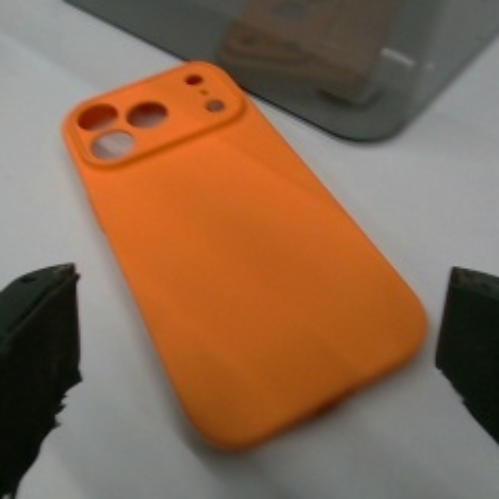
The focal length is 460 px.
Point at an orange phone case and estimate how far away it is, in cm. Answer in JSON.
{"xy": [284, 313], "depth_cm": 13.3}
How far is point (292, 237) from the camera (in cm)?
14.7
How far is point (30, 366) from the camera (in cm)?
7.4
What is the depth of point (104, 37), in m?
0.24
